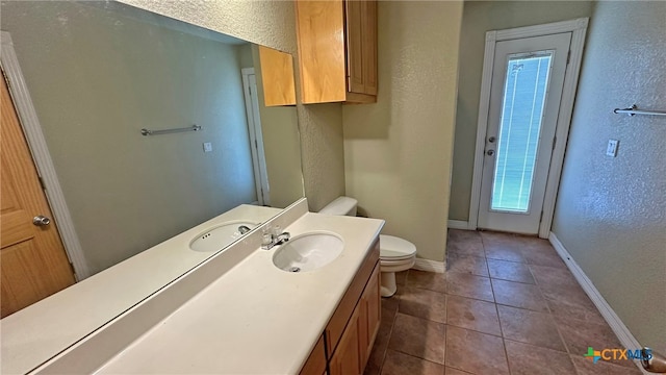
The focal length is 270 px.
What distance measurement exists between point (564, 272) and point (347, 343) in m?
2.33

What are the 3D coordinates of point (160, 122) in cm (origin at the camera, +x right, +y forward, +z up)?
(-58, 91, 22)

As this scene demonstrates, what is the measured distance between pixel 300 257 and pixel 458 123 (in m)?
2.46

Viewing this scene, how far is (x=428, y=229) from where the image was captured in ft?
7.72

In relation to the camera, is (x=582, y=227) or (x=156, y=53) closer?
(x=156, y=53)

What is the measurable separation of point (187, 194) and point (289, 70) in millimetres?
934

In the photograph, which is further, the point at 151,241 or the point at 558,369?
the point at 558,369

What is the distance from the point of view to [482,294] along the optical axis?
2.12 m

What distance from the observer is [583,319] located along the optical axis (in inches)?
72.1

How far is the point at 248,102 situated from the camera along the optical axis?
131cm

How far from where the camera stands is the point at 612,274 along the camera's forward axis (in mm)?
1797

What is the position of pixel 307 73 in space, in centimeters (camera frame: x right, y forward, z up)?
(-15, 163, 69)

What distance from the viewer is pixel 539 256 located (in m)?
2.61

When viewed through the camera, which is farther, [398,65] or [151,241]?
[398,65]

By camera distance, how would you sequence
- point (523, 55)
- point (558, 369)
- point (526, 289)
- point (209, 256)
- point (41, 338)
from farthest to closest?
1. point (523, 55)
2. point (526, 289)
3. point (558, 369)
4. point (209, 256)
5. point (41, 338)

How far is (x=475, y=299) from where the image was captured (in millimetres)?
2066

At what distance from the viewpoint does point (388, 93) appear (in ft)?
7.08

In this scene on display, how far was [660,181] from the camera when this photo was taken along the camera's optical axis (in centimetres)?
144

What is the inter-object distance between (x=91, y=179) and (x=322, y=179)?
4.67 ft

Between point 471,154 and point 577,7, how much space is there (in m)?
1.50

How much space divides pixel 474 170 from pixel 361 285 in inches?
94.0

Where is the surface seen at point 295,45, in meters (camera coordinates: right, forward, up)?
(-0.23, 1.60, 0.84)

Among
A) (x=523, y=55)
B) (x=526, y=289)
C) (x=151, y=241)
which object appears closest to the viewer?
(x=151, y=241)
